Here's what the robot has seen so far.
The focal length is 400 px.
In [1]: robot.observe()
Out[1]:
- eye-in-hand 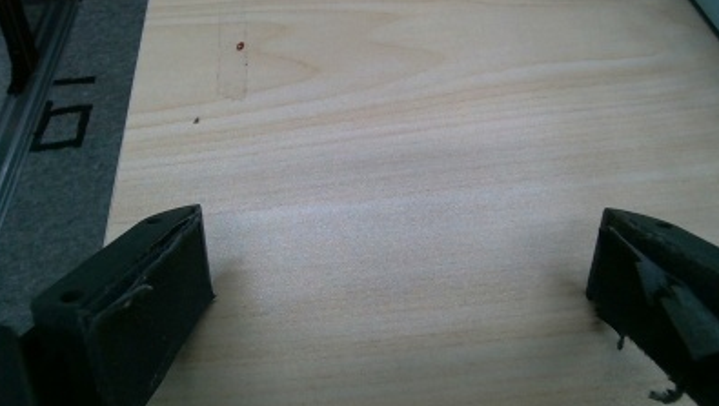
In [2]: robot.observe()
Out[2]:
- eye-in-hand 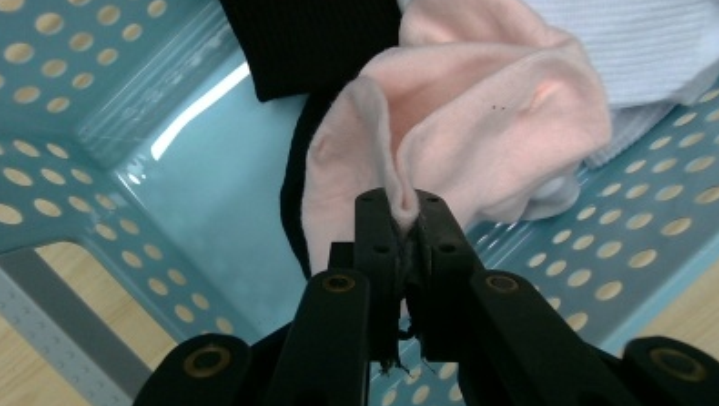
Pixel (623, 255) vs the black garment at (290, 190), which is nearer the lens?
pixel (623, 255)
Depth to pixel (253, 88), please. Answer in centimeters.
approx. 19.1 cm
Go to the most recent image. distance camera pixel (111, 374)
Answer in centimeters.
approx. 11.5 cm
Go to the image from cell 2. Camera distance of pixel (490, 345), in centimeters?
approx. 6.4 cm
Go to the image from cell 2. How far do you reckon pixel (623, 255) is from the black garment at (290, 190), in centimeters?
approx. 13.2 cm
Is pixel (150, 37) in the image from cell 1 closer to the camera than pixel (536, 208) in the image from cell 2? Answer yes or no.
yes
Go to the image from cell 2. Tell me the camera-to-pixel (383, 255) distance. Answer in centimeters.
approx. 8.1 cm
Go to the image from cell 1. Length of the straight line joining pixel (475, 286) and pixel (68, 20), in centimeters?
approx. 130.9 cm
